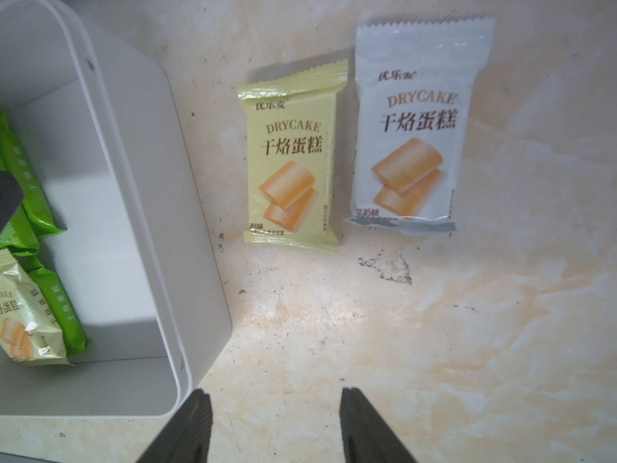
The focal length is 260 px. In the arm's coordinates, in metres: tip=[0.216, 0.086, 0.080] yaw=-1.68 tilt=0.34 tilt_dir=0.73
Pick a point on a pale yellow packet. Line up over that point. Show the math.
Pale yellow packet: pixel (291, 160)
Going straight down, the gripper lands at: (307, 301)
Gap right in the picture ≈ -0.009 m
Gap up in the picture ≈ 0.078 m
Picture right, in the arm's axes = (cos(yaw), sin(yaw)) = (cos(-1.68), sin(-1.68)) = (-0.109, -0.994)
Picture up, in the arm's axes = (-sin(yaw), cos(yaw)) = (0.994, -0.109)
Move = gap right · picture right + gap up · picture up = -0.009 · (-0.109, -0.994) + 0.078 · (0.994, -0.109) = (0.079, 0.000) m
New position = tip + move = (0.216, 0.086) + (0.079, 0.000) = (0.295, 0.086) m
Length of the move = √(0.079² + 0.000²) = 0.079 m
Lined up to begin with (within 0.02 m)? 0.079 ≥ 0.02, so no
